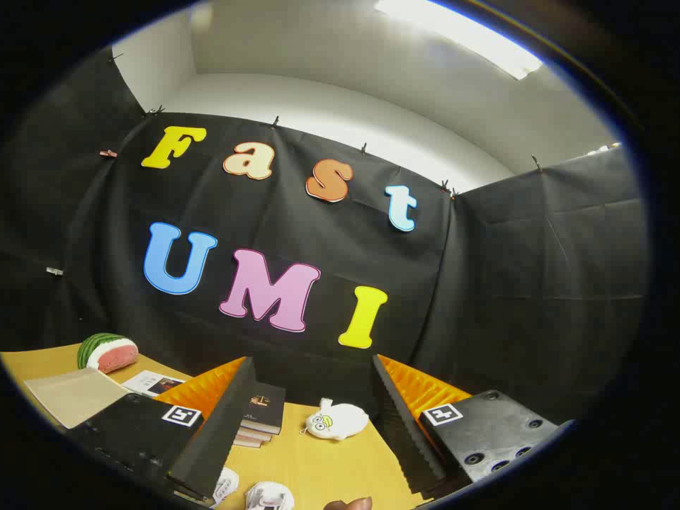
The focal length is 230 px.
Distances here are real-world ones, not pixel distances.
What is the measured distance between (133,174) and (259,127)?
739mm

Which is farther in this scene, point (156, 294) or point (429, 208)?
point (429, 208)

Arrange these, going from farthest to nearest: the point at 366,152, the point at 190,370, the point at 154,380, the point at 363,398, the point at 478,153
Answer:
the point at 478,153
the point at 366,152
the point at 363,398
the point at 190,370
the point at 154,380

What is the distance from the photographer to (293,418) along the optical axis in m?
0.564

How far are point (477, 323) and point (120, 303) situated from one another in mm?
1590

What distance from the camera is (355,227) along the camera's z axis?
3.453 feet

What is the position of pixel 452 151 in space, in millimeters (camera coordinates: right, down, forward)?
(933, -960, 1560)

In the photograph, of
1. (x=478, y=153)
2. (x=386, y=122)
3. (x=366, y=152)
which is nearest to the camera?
(x=366, y=152)

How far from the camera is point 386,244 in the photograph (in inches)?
42.73

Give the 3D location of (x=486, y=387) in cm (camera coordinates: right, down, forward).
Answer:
(61.8, 59.4, 64.8)

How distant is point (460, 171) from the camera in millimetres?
1515

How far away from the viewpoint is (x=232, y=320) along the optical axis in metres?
0.799

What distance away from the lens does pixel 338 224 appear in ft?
3.387

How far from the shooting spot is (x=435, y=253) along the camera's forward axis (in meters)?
1.181

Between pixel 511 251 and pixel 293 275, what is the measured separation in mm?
1010

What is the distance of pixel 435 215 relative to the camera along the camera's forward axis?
1.239 metres

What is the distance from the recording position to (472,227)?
1.154 metres

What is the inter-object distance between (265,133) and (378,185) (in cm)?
67.3

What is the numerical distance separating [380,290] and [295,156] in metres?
0.834

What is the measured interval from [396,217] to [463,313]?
63.6 cm

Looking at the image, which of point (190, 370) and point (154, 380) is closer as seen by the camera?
point (154, 380)

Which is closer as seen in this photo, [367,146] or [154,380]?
[154,380]

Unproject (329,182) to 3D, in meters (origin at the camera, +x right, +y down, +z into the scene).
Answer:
(-0.043, -0.396, 1.057)
